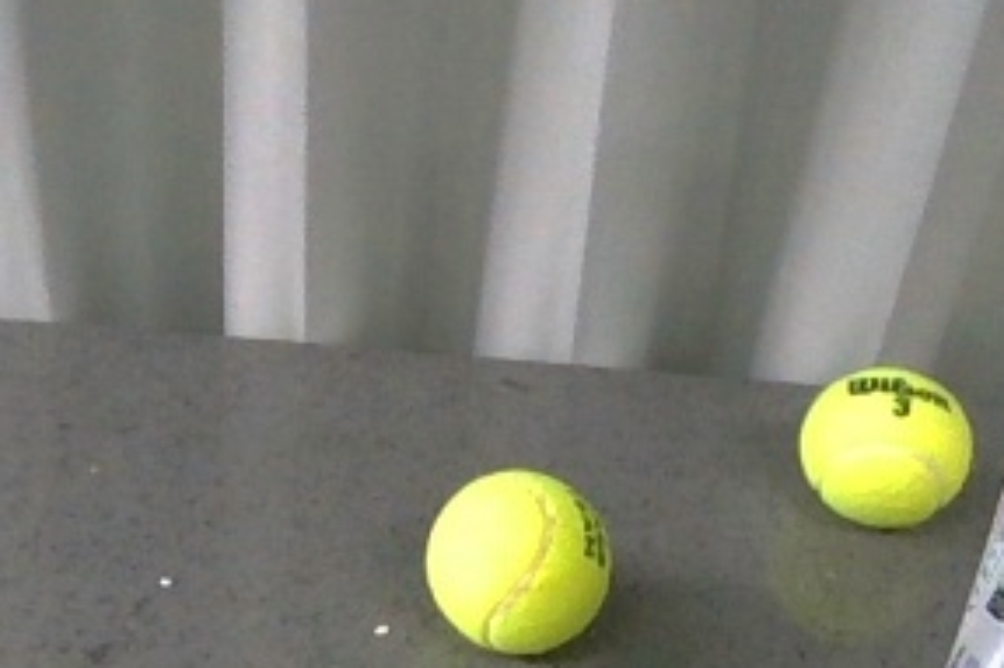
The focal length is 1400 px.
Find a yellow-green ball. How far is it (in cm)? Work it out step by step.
Position in the image: (886, 442)
Opposite edges: (802, 447), (970, 447)
Size in the image = 970 - 802 = 168 px
Actual size ≈ 6.7 cm
Distance = focal length * actual size / size in the image = 1400 * 6.7 / 168 = 55.8 cm
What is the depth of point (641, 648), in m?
0.528
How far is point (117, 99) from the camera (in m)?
0.688
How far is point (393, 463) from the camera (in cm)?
63.2
